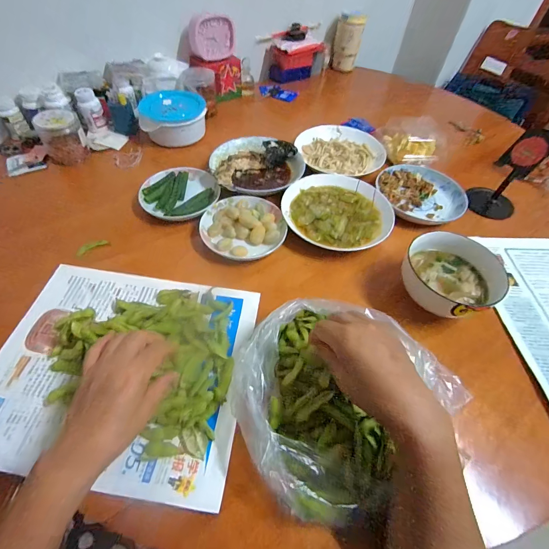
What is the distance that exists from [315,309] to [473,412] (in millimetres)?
240

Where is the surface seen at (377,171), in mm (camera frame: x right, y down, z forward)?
(221, -226, 673)

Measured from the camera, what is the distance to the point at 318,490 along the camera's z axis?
1.092 feet

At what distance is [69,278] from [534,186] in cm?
96.2

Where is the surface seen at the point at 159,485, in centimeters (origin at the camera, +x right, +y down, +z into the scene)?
(-12.5, 22.6, 33.8)

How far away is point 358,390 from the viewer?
0.297 meters

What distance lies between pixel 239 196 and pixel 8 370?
0.444 metres

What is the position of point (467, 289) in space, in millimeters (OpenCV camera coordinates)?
(284, 21, 472)

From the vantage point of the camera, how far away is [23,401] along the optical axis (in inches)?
14.92

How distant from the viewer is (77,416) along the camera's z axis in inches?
11.48

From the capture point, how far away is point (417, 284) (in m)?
0.468

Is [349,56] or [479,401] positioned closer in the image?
[479,401]

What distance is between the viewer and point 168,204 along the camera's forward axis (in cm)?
57.5

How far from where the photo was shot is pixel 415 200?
64.5 cm

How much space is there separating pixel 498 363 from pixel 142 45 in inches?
48.55

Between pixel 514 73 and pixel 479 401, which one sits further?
pixel 514 73

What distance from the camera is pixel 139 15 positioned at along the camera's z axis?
0.883m

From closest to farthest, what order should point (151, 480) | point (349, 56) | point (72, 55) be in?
1. point (151, 480)
2. point (72, 55)
3. point (349, 56)

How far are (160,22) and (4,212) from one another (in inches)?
30.96

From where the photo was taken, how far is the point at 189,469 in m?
0.350

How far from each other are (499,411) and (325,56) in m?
1.162

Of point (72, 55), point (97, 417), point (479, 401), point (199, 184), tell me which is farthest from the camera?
point (72, 55)

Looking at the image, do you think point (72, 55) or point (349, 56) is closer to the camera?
point (72, 55)
